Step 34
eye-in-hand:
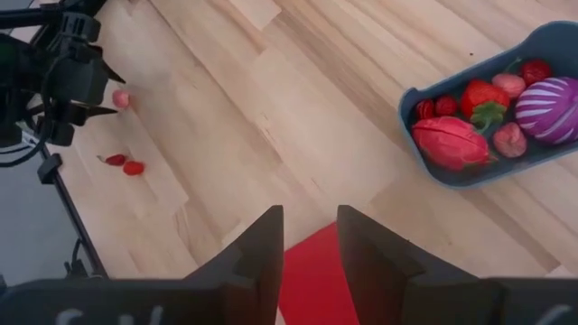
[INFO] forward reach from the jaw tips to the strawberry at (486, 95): 0.178 m
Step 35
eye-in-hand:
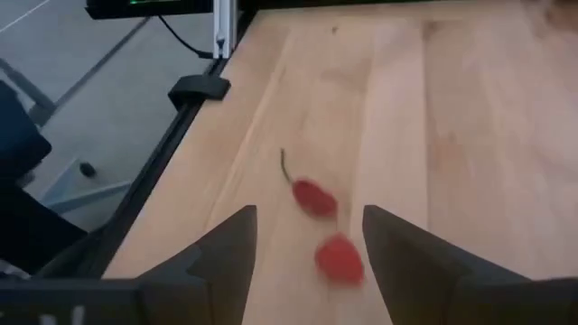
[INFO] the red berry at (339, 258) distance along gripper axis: 0.036 m
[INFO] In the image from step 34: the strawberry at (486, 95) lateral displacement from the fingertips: 0.173 m to the right
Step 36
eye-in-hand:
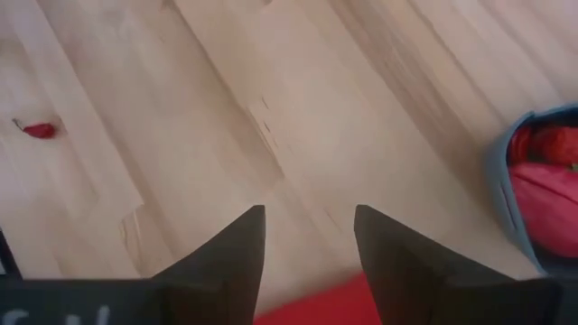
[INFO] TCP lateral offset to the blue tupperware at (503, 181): 0.111 m to the right
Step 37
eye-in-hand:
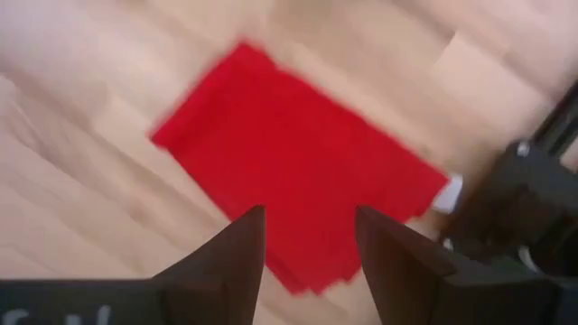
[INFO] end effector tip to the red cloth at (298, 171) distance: 0.159 m
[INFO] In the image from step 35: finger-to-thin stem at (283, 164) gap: 0.112 m
